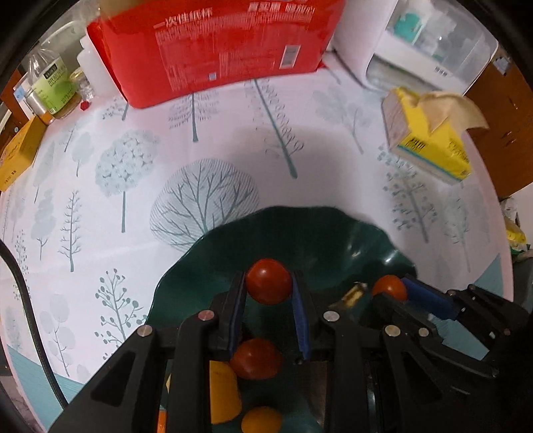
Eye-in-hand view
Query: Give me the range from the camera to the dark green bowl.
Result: About 0.155 m
